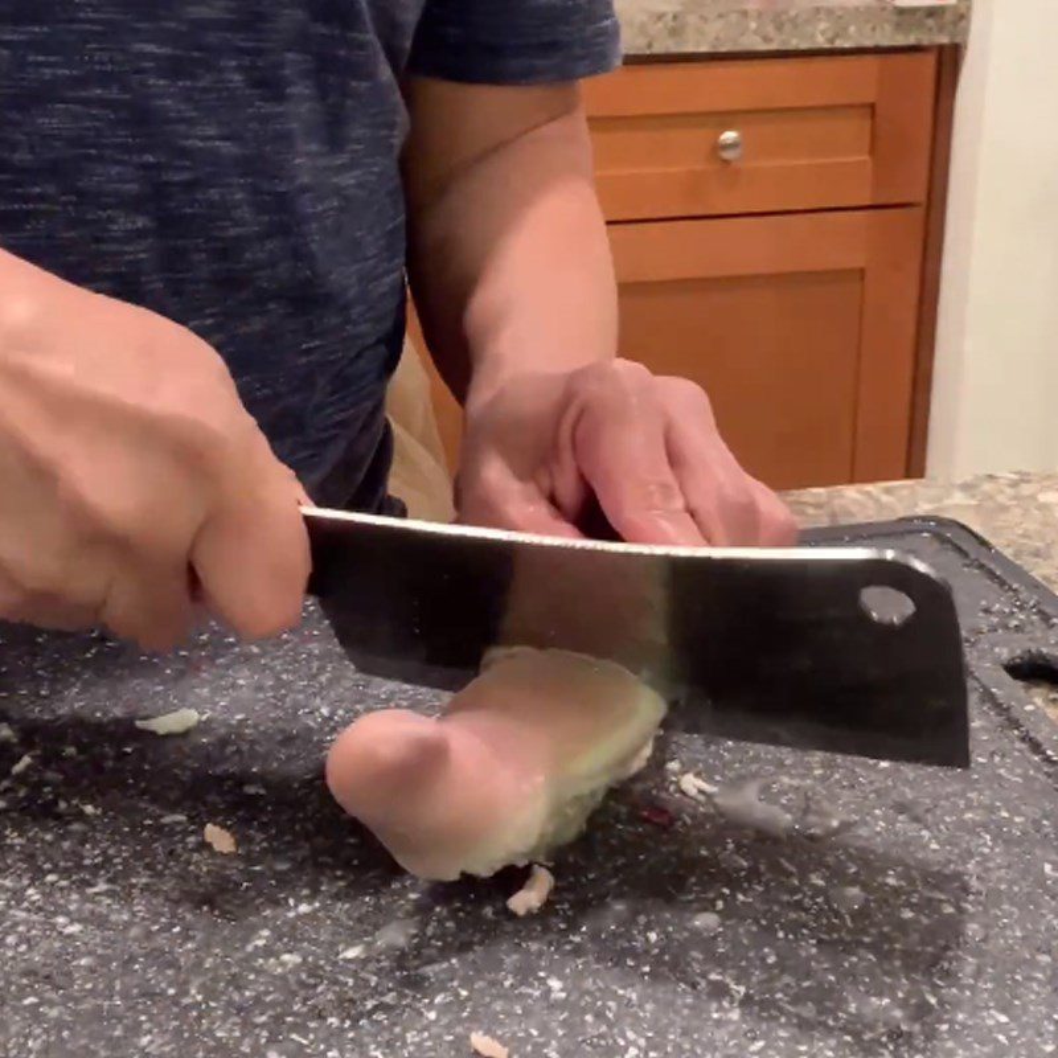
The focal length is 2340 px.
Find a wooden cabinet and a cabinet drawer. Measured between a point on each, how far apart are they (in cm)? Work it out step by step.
Wooden cabinet: at (782, 249), depth ~ 263.7 cm
Cabinet drawer: at (773, 136), depth ~ 257.7 cm
Offset in the image plane ~ 11.8 cm
Depth offset = 263.7 - 257.7 = 6.0 cm
Straight-line distance = sqrt(offset in the image plane**2 + depth offset**2) = sqrt(11.8**2 + 6.0**2) = 13.2 cm
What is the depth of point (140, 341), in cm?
105.4
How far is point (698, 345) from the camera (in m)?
2.682
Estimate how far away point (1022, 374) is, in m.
2.817
